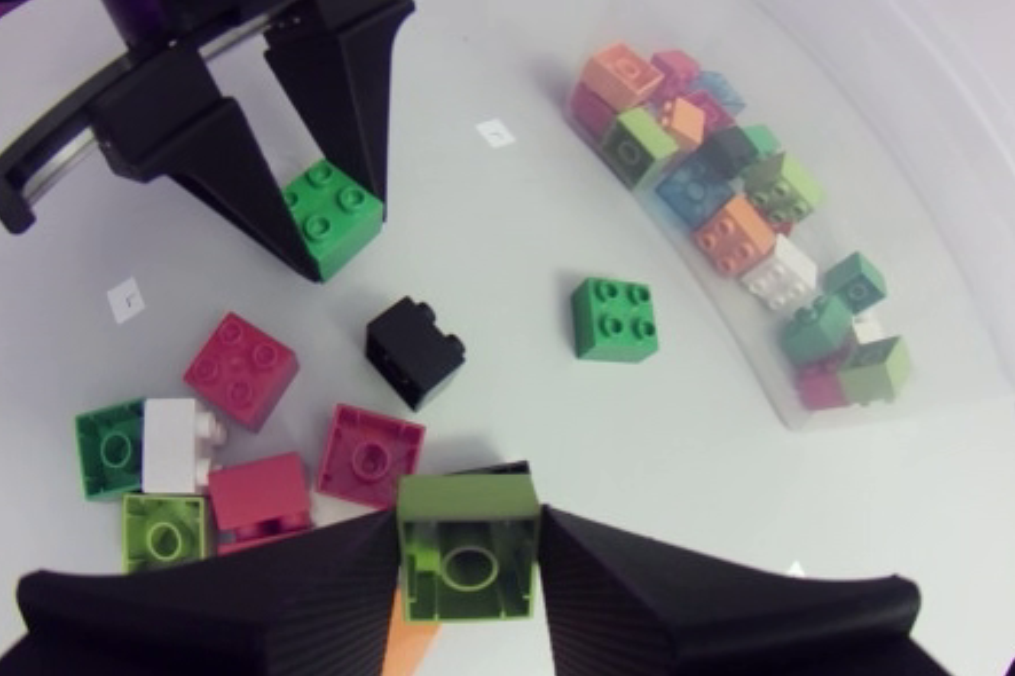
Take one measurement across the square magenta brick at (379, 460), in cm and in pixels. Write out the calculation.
Physical span ≈ 3.2 cm
Edge pixels: (325, 447), (414, 469)
Span in the image = √((414 − 325)² + (469 − 447)²) = 92 px
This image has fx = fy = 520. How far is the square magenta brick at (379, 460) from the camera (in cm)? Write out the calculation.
Depth = focal length × physical span ÷ span in the image = 520 × 3.2 ÷ 92 = 18.1 cm
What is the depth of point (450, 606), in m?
0.113
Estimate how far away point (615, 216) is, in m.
0.254
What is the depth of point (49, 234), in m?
0.183
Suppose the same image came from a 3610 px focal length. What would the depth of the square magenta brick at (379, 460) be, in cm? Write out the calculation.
Depth = focal length × physical span ÷ span in the image = 3610 × 3.2 ÷ 92 = 125.6 cm
